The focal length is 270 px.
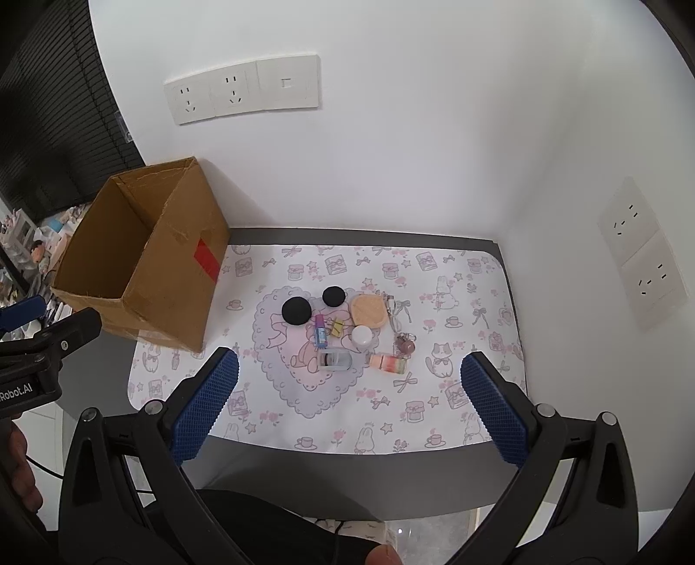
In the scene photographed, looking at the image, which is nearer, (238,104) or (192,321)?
(238,104)

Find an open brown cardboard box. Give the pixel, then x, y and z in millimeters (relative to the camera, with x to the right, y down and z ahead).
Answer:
(143, 265), at (-272, -12, 280)

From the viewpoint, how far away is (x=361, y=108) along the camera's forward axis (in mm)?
340

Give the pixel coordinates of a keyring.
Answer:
[406, 346]

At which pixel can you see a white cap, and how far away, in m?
(362, 336), 0.436 m

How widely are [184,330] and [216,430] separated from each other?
18.3 cm

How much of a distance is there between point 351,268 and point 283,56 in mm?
399

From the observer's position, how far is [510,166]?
397mm

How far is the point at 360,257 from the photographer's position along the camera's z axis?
0.546 m

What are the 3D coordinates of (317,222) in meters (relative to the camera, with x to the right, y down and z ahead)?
(-0.068, -0.114, 0.571)

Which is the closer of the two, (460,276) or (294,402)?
(294,402)

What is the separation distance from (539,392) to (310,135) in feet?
1.961

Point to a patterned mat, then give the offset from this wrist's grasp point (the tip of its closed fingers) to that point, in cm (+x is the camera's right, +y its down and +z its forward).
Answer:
[456, 330], offset (20.0, 6.8, 33.5)

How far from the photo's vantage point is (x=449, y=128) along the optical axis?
35.5 cm

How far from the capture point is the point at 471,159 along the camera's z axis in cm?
40.0

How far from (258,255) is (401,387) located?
1.259 feet

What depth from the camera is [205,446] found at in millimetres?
345

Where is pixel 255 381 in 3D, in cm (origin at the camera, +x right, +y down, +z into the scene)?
(-16.0, 18.3, 41.4)

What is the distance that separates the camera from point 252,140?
0.390 metres

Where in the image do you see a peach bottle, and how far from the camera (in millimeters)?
(389,363), 412 millimeters

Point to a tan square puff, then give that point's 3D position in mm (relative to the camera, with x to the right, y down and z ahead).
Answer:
[368, 310], at (35, 62, 468)

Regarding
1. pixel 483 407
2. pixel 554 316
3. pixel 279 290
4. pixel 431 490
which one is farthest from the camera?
pixel 279 290

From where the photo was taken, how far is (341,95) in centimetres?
32.3
